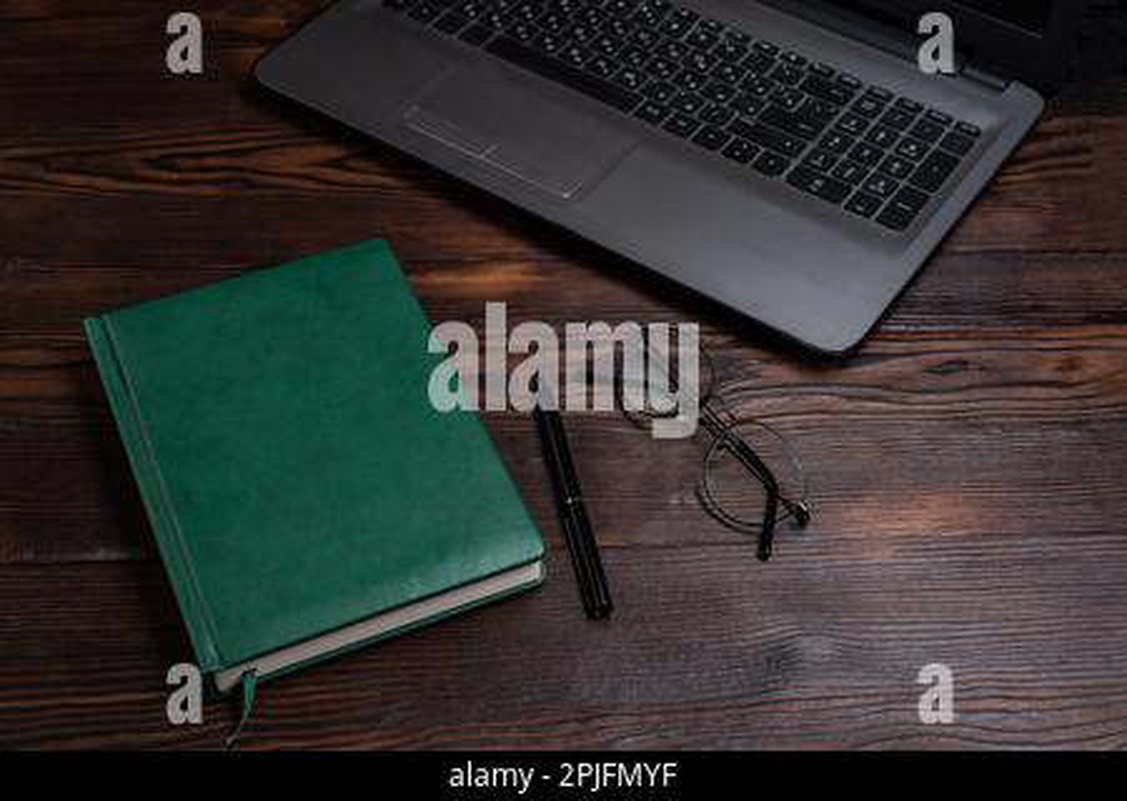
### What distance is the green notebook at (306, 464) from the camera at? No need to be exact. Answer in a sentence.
As far as I can tell, the green notebook at (306, 464) is 0.95 m from the camera.

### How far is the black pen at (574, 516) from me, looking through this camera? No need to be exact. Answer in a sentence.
The black pen at (574, 516) has a depth from the camera of 0.97 m.

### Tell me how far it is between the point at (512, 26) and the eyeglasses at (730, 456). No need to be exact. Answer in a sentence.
The estimated distance from the eyeglasses at (730, 456) to the point at (512, 26) is 0.29 m.

